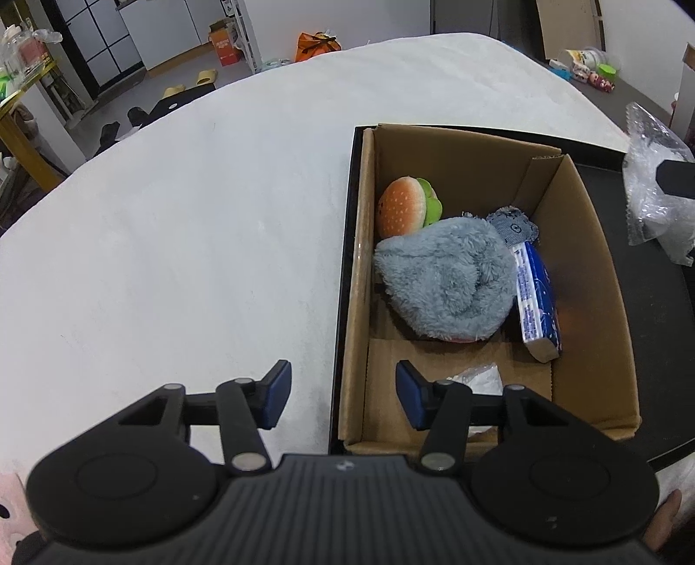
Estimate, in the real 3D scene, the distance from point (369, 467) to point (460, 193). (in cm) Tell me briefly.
~22.7 centimetres
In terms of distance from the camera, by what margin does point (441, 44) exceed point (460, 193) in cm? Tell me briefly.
Roughly 24.5 centimetres farther from the camera.
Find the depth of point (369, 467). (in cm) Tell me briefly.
Looks like 5.8 centimetres.
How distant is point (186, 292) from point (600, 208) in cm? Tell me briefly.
44.4 centimetres or so.
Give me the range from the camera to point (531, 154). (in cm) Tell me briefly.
Approximately 19.2 centimetres.
